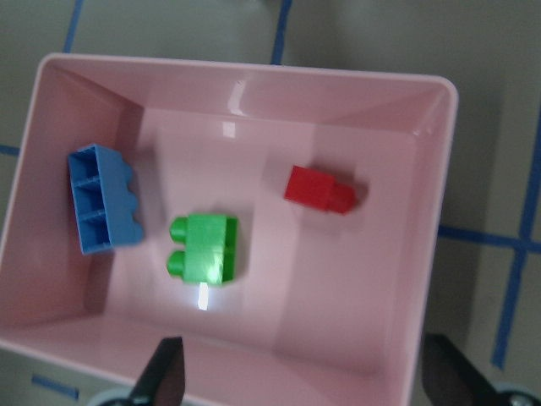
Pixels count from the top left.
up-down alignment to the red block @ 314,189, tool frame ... 50 mm up
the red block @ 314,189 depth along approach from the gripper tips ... 177 mm
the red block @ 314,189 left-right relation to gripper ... Right
